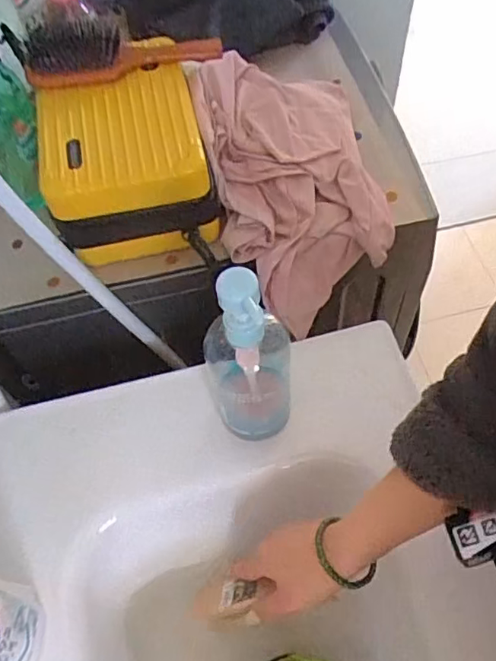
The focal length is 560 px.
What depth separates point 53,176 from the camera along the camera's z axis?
53.2cm

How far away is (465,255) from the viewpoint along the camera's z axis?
151.4 cm

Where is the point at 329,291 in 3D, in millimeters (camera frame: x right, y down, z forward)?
(89, -42, 614)

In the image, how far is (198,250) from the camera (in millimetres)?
579

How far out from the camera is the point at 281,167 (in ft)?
1.954

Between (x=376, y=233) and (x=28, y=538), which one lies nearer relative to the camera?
(x=28, y=538)

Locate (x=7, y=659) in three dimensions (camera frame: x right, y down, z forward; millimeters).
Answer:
(-173, 238, 409)

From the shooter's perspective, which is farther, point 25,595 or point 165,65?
point 165,65

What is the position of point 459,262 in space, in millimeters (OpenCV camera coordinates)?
(575, -183, 1502)

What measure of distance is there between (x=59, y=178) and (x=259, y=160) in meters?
0.198

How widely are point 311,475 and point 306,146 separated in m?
0.346

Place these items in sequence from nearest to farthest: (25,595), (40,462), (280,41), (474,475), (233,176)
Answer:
(474,475), (25,595), (40,462), (233,176), (280,41)

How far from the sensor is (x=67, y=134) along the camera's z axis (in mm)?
556

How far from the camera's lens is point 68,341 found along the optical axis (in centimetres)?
63.6

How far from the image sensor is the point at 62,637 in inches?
19.08

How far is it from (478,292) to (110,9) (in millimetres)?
1070

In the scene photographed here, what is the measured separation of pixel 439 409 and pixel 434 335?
3.749ft

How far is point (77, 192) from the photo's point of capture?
52.5 centimetres

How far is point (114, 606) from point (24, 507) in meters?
0.123

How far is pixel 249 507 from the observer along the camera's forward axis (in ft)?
1.752

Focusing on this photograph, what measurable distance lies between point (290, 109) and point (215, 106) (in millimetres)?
86

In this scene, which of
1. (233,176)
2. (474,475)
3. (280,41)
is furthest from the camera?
(280,41)
